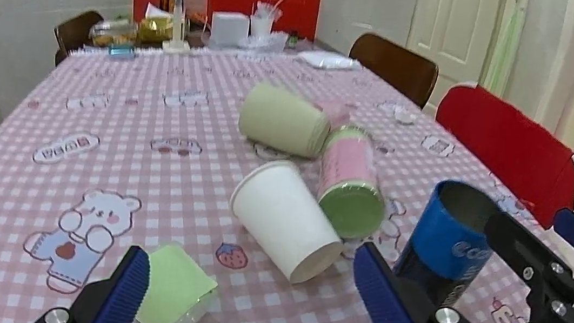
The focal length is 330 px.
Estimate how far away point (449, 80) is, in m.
2.041
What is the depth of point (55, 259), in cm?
24.7
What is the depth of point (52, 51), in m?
1.193
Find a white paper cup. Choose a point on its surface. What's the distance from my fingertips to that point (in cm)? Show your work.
Where the fingertips would meet: at (249, 248), depth ≈ 13.1 cm
White paper cup: at (272, 202), depth ≈ 26.6 cm
Forward = object depth - fingertip depth = 26.6 - 13.1 = 13.5 cm
Right of the fingertips ≈ 1.9 cm
Down from the fingertips ≈ -0.3 cm
Distance = sqrt(forward^2 + right^2 + down^2) = sqrt(13.5^2 + 1.9^2 + (-0.3)^2) = 13.6 cm
